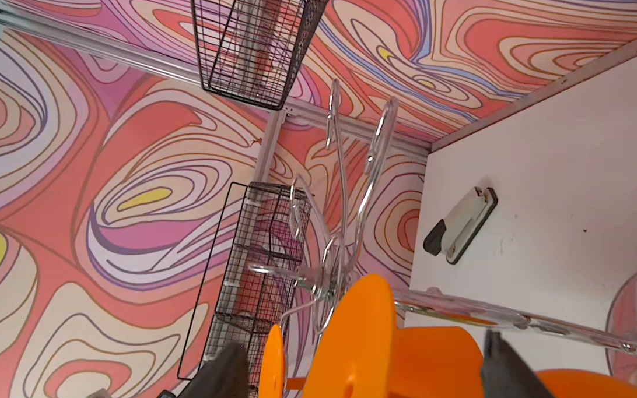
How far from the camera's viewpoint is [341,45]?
2.116ft

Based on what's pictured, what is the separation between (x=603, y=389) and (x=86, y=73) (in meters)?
0.967

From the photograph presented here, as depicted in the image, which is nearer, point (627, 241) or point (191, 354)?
point (627, 241)

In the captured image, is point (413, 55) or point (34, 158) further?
point (34, 158)

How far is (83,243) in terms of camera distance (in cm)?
82.0

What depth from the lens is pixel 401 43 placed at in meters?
0.590

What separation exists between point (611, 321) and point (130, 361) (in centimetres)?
78.8

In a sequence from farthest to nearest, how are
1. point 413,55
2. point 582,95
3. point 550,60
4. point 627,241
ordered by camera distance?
point 413,55 → point 550,60 → point 582,95 → point 627,241

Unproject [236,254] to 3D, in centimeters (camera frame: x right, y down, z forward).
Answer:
(-16.2, 9.8, 84.6)

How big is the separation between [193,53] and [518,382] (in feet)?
2.823

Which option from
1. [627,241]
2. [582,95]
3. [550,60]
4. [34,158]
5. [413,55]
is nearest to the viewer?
[627,241]

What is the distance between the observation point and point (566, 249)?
0.465m

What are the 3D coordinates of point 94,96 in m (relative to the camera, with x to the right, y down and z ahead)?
(-0.461, -0.208, 0.846)

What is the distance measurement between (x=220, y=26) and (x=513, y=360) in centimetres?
72.2

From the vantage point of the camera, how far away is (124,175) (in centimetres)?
84.4

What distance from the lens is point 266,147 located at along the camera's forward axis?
0.892 metres

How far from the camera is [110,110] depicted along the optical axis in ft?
2.788

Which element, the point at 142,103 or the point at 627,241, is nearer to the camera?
the point at 627,241

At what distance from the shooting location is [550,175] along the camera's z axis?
51.0 cm

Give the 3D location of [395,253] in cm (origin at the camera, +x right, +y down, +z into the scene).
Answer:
(18.7, 11.6, 94.6)

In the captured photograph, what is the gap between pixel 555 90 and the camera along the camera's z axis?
1.801 feet

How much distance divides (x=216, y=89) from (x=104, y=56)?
0.561 meters

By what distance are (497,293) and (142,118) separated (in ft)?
2.484
